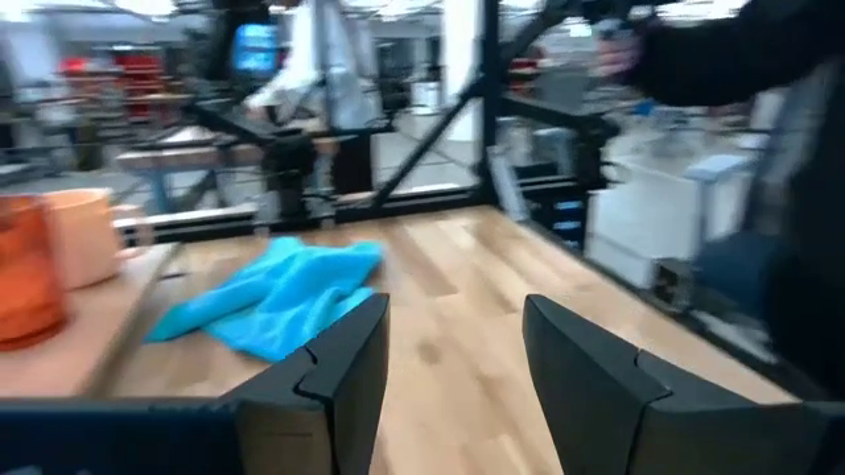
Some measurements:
Is the blue cloth located at (x=283, y=298) still farther away than 40 centimeters along the line the tool tip is pointing? Answer yes or no.
no
left/right distance from the fingertips to the blue cloth located at (x=283, y=298)
left: 16.7 centimeters
Give the lateral move that would center the gripper on the cup located at (x=33, y=310).
left: 33.8 centimeters
What's the forward offset of the cup located at (x=33, y=310) from the fingertips along the tool axis?
approx. 21.5 centimeters
